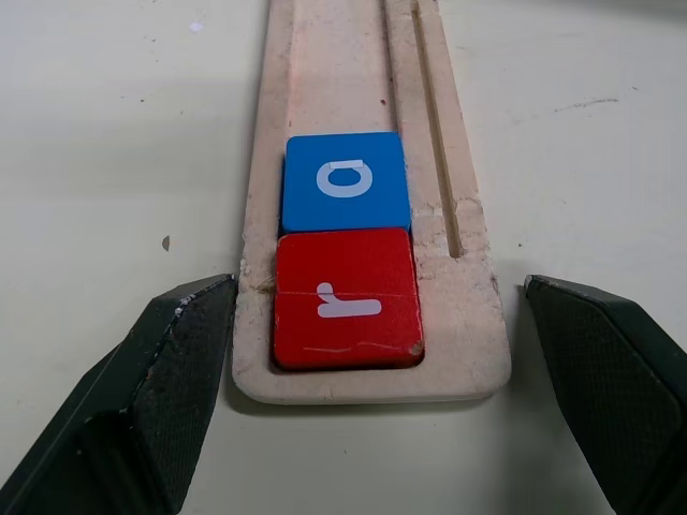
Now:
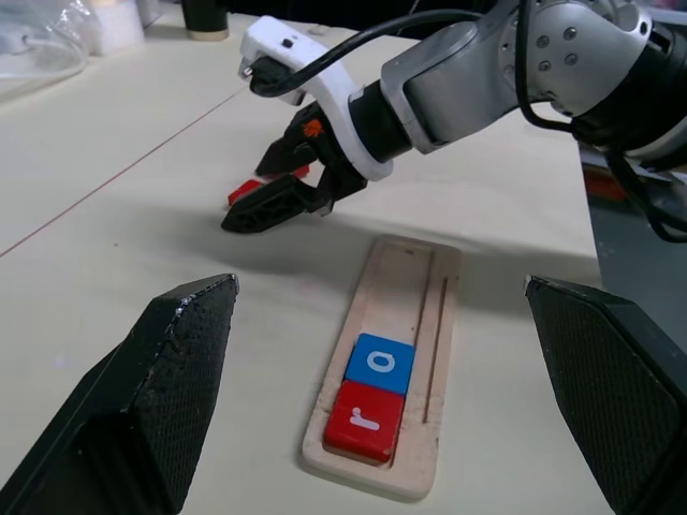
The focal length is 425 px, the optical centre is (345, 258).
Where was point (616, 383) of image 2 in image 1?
on the gripper
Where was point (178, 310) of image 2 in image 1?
on the gripper
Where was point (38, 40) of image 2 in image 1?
out of view
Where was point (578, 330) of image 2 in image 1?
on the gripper
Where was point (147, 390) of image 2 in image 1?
on the gripper
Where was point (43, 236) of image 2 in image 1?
out of view
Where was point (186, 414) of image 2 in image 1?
on the gripper
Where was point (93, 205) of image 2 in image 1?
out of view
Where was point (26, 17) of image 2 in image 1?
out of view
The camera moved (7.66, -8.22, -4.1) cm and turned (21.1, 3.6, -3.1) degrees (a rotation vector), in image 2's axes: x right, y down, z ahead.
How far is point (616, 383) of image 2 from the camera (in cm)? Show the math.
In image 1: it moves with the camera, so can't triangulate
Depth by eye ≈ 6.8 cm
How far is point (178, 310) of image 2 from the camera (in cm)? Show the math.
In image 1: it moves with the camera, so can't triangulate
Depth by eye ≈ 7.2 cm
